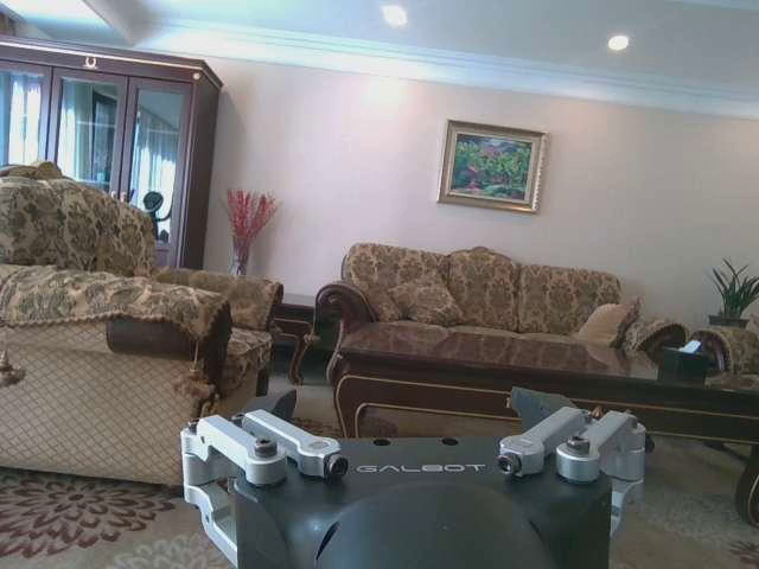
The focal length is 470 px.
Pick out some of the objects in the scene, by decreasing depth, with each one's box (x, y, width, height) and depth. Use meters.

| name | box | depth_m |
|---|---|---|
| framed landscape painting | [439, 121, 108, 92] | 3.584 |
| red dried flower bouquet | [227, 190, 52, 85] | 3.431 |
| green potted plant | [709, 258, 50, 69] | 3.385 |
| glass vase | [230, 250, 19, 26] | 3.360 |
| floral patterned sofa | [317, 243, 371, 117] | 3.333 |
| dark wood cabinet | [0, 36, 222, 232] | 3.180 |
| patterned throw pillow | [388, 271, 76, 55] | 3.101 |
| patterned throw pillow | [574, 299, 66, 48] | 2.969 |
| patterned throw pillow | [362, 286, 40, 36] | 2.850 |
| wooden side table | [274, 293, 45, 91] | 2.813 |
| floral patterned sofa | [691, 314, 68, 75] | 2.430 |
| black tissue box | [658, 347, 50, 36] | 1.818 |
| floral area rug | [0, 384, 759, 185] | 1.660 |
| floral patterned sofa | [0, 162, 282, 322] | 1.294 |

